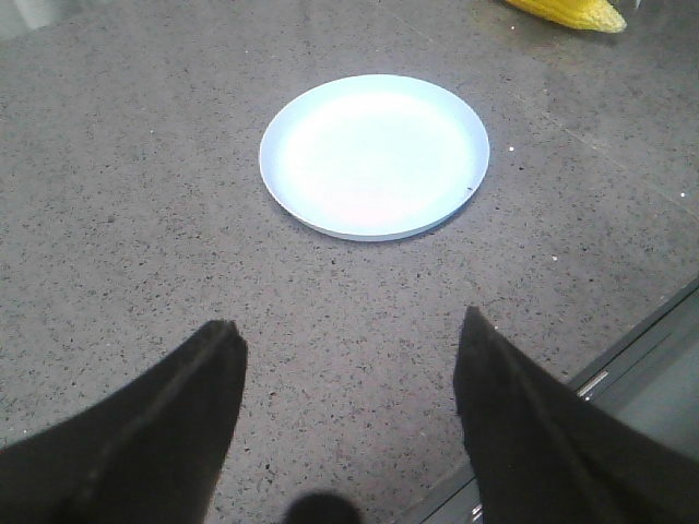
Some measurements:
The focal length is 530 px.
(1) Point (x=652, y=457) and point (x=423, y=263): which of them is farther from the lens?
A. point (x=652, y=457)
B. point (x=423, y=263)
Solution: B.
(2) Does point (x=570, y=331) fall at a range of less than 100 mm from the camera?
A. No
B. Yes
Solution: A.
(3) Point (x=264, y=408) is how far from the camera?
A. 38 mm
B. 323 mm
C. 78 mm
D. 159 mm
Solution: B.
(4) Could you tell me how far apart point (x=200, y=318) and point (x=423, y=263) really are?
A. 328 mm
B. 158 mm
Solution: B.
